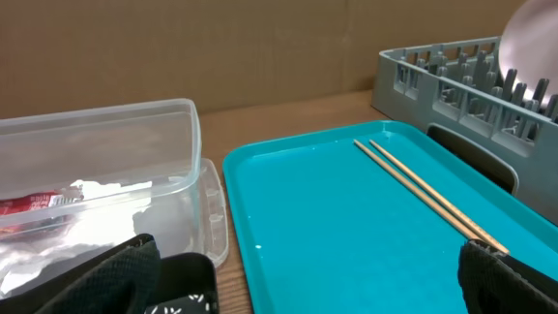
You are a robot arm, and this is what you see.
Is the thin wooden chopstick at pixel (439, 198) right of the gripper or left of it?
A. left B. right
B. right
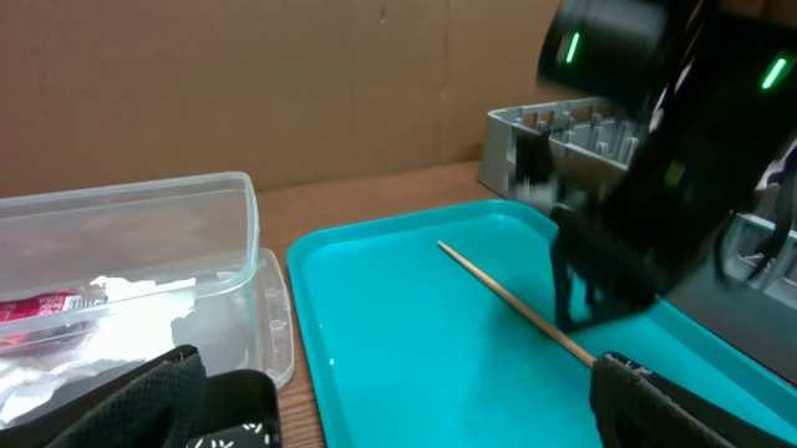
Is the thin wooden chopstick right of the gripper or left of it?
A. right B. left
A. right
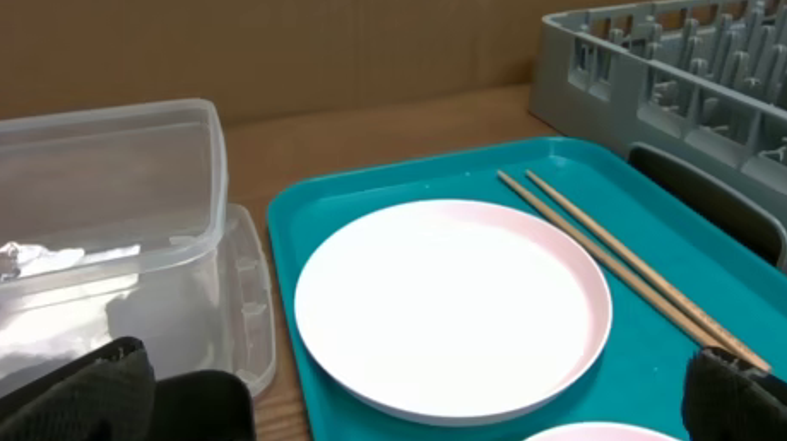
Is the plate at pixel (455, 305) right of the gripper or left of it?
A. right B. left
A. right
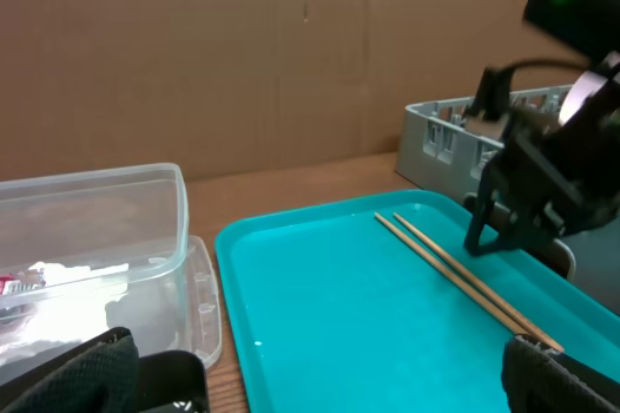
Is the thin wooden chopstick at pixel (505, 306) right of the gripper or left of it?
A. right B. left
A. right
